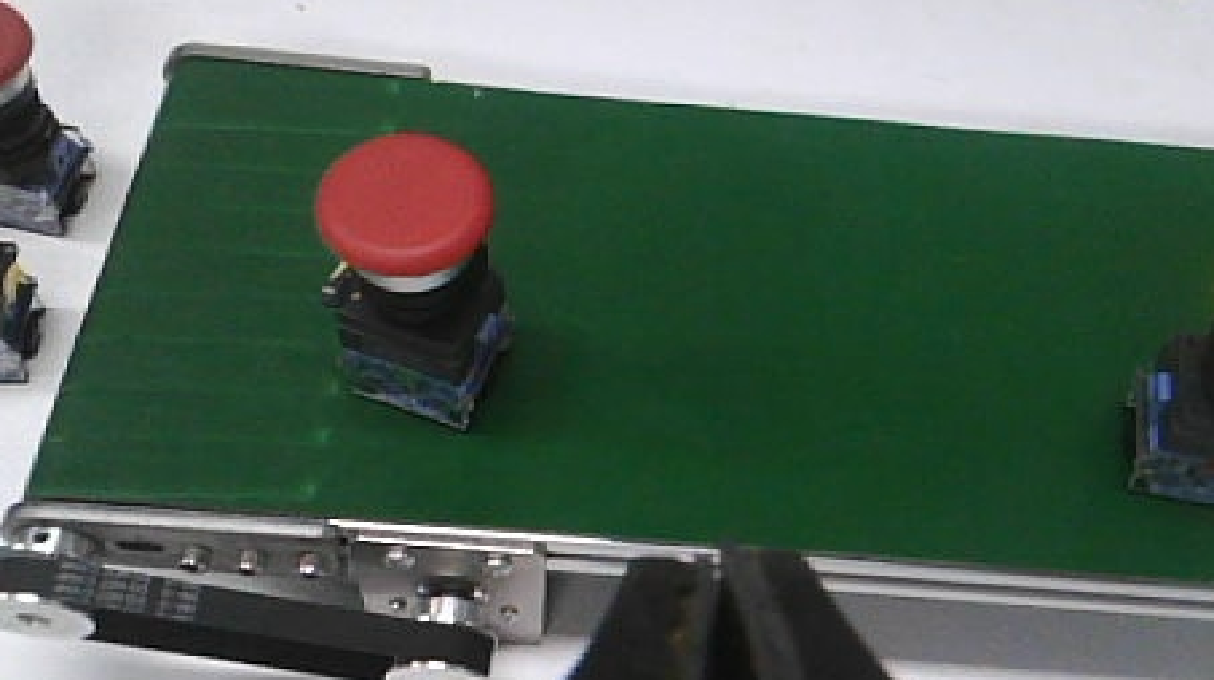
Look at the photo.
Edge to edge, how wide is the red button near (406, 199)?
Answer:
about 38 millimetres
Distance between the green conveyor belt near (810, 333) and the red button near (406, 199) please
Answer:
about 124 millimetres
